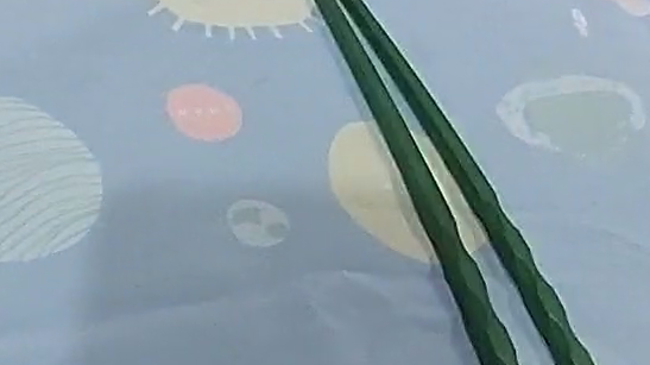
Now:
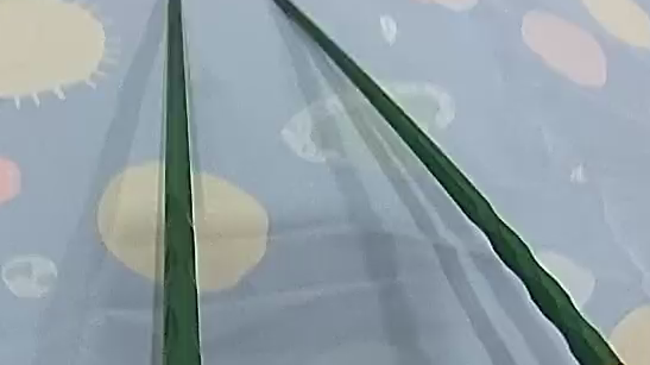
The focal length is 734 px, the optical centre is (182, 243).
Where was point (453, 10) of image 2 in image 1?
[632, 14]
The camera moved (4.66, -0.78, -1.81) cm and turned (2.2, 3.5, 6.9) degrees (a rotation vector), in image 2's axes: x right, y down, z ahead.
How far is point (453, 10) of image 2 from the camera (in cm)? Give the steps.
Match in image 1: (632, 14)
Lens distortion: too large to triangulate
Depth ≈ 29.8 cm
